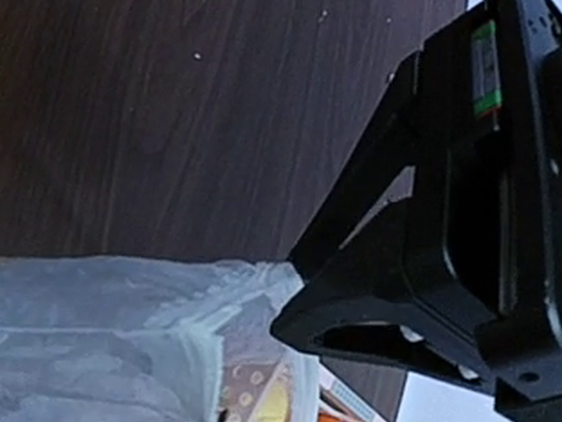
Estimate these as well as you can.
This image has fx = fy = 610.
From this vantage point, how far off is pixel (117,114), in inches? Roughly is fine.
about 14 in
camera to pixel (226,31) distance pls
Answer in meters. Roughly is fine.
about 0.41 m
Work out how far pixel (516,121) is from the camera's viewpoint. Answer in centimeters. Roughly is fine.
about 10 cm
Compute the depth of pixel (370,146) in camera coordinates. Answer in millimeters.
about 152 mm
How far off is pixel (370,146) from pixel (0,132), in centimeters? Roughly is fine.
about 22 cm
